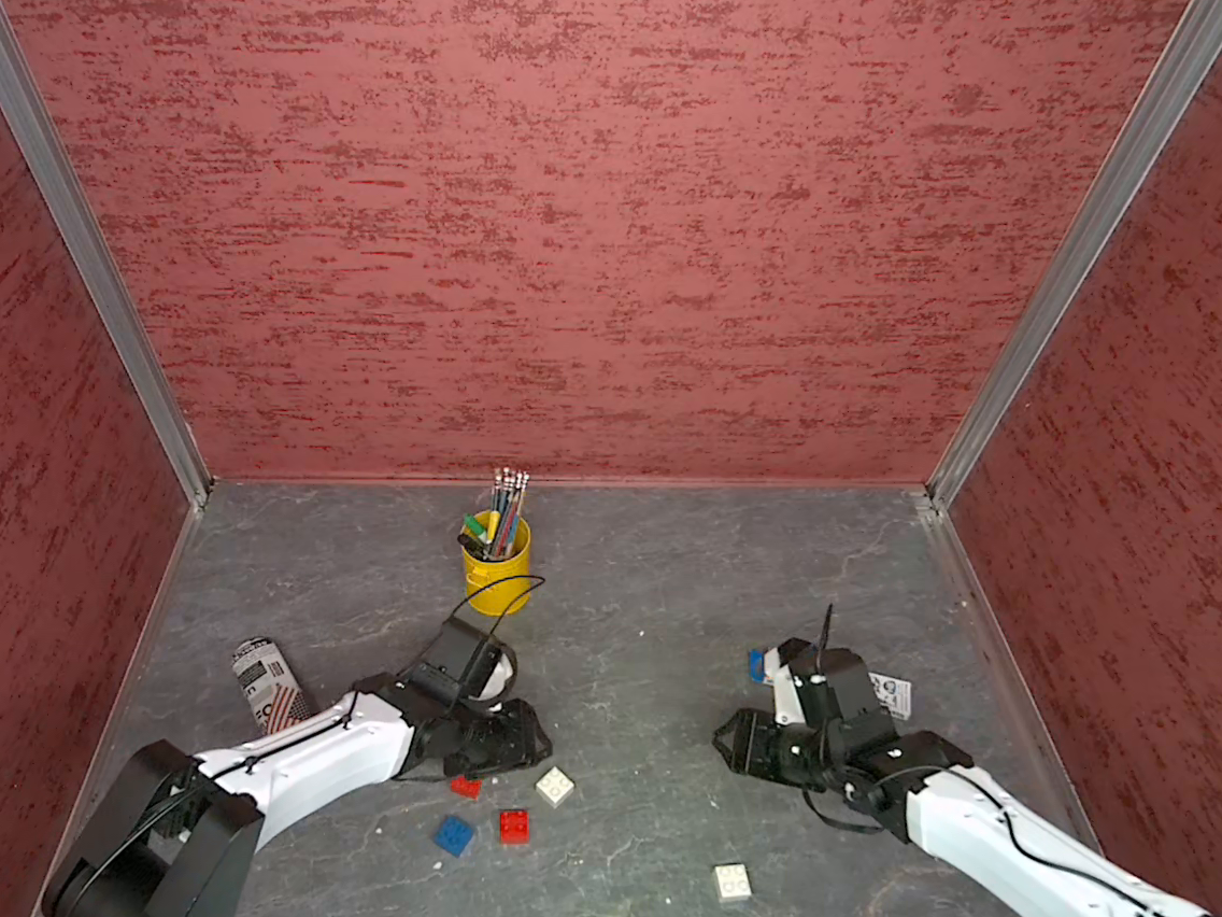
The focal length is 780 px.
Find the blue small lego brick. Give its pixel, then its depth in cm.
(453, 834), 87.3 cm
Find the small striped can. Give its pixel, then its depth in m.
(272, 690), 0.962 m
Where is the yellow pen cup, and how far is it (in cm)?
(498, 589), 102.1 cm
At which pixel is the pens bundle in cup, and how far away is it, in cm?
(491, 536), 101.8 cm
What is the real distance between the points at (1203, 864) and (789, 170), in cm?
84.7
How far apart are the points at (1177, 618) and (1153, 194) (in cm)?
46.3
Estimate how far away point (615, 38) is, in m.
0.778
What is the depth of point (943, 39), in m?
0.785
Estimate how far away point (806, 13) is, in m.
0.765
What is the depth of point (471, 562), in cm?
100.1
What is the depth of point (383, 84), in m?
0.812
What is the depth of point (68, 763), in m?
0.927
